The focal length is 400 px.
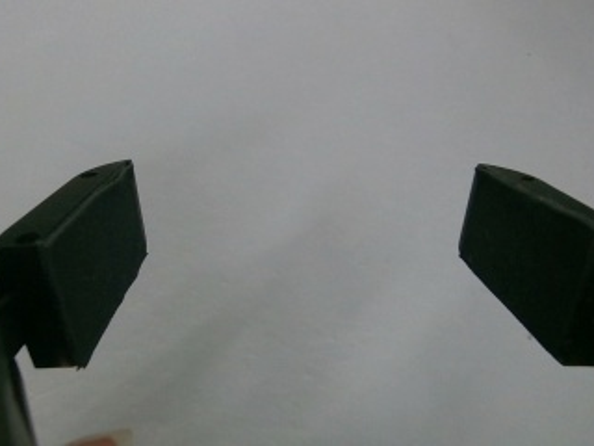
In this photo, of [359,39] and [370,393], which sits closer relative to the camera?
[370,393]

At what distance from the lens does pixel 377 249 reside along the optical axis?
17.5 centimetres

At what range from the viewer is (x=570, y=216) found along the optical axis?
7.1 cm

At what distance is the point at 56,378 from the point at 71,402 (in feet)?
0.033

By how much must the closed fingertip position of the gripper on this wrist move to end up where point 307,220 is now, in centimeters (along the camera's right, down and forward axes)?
(0.4, 0.3, 7.0)

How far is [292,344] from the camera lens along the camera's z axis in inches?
5.96

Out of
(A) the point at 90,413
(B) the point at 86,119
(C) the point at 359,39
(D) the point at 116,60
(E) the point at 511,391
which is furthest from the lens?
(C) the point at 359,39

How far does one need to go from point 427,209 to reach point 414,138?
4.2cm

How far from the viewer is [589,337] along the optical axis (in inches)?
2.84

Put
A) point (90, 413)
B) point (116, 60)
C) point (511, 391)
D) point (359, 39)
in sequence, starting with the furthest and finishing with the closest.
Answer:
point (359, 39), point (116, 60), point (511, 391), point (90, 413)

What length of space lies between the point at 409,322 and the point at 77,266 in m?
0.127

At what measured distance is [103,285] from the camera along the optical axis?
80mm

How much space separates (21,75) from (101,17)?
0.188ft

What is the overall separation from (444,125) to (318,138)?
0.229 feet

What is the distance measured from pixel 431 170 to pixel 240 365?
128 millimetres

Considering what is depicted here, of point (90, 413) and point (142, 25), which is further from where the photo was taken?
point (142, 25)

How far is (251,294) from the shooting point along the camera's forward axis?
15.8 centimetres

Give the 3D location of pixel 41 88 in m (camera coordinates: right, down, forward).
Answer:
(-0.127, -0.067, 0.193)

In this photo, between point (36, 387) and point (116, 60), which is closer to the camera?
point (36, 387)

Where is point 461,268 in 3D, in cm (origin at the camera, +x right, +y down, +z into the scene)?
(7.1, 2.0, 17.6)

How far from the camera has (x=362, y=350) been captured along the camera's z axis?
0.505 feet

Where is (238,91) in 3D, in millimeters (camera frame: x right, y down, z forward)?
(-31, -68, 209)

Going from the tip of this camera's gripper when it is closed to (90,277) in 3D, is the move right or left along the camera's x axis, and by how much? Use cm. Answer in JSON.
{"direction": "left", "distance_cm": 4.0}

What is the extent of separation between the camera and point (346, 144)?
201mm

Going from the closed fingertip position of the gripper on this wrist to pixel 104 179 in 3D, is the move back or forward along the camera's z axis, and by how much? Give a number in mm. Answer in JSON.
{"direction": "back", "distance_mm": 23}

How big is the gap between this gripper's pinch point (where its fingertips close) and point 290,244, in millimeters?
65

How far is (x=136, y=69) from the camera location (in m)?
0.207
